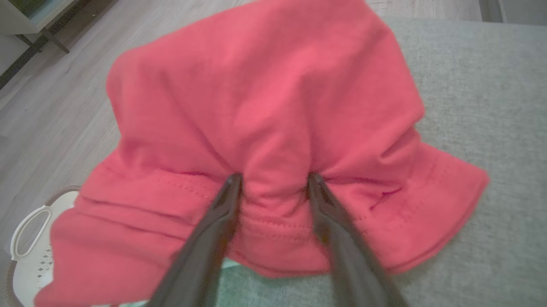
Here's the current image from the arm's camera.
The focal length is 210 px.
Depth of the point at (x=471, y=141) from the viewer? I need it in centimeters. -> 11.3 centimeters.
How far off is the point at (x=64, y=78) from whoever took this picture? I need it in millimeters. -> 933 millimeters.
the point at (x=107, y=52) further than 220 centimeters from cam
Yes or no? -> No.
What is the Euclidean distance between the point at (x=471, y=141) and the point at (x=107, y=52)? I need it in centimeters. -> 132.8 centimeters.
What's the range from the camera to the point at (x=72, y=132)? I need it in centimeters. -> 75.3 centimeters.
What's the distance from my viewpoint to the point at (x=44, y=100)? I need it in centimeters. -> 88.9 centimeters.
